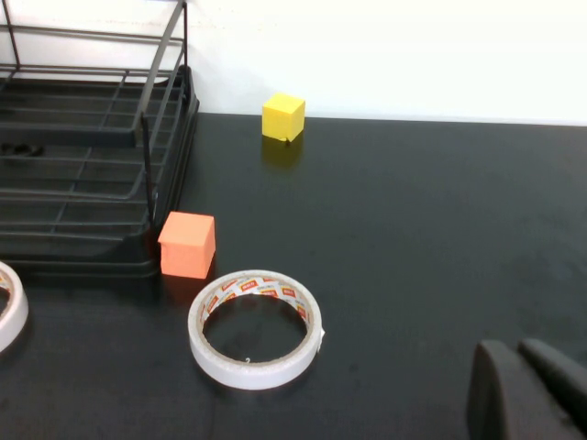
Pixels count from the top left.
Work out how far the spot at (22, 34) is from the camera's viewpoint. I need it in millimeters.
About 619 millimeters.

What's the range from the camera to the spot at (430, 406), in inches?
About 14.8 inches.

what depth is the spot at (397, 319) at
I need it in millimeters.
About 431 millimeters.

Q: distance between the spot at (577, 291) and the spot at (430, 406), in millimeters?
About 189 millimeters.

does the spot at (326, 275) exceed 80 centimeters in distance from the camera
No.

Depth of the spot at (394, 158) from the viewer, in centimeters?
About 60.4 centimeters.

